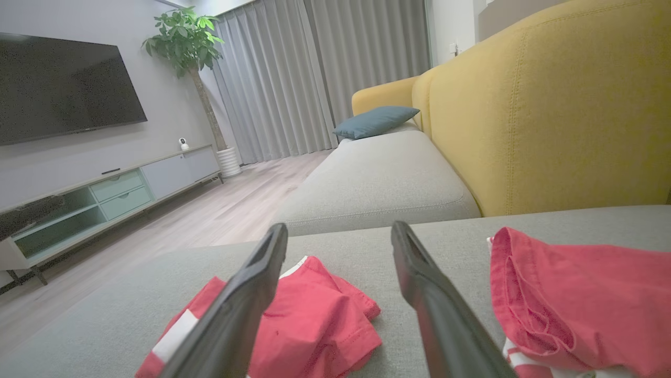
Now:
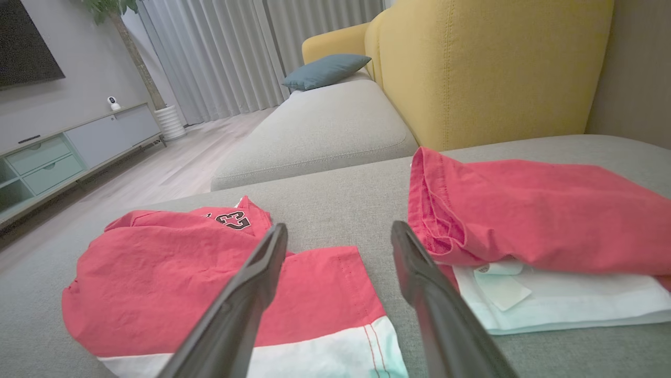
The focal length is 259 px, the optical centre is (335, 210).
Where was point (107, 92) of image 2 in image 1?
[179, 134]
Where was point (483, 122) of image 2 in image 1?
[552, 186]
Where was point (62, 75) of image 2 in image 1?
[144, 119]
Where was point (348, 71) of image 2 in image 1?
[397, 122]
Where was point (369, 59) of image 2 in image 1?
[417, 110]
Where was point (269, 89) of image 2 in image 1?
[318, 134]
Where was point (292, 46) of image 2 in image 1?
[342, 97]
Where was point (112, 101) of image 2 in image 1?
[182, 141]
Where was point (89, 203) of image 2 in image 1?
[152, 231]
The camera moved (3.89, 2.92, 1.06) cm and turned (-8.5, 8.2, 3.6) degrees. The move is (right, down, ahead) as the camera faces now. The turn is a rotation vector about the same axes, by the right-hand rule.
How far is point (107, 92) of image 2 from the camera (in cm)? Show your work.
In image 1: (179, 134)
Lens distortion: too large to triangulate
Estimated depth ≈ 259.0 cm
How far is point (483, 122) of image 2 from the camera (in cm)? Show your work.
In image 1: (552, 186)
Lens distortion: small
Corrected for the turn = (552, 186) rotated by (8.5, -8.2, -3.6) degrees = (497, 139)
Shift in y = 139 - 122 = 17 px
Pixels from centre = 139 - 210 = -71 px
Depth = (focal length × move down - pixels from centre × move ahead) / shift = (259 × 2.92 - (-71) × 1.06) / 17 = (756.28 - (-75.26)) / 17 = 831.54 / 17 = 48.9 cm
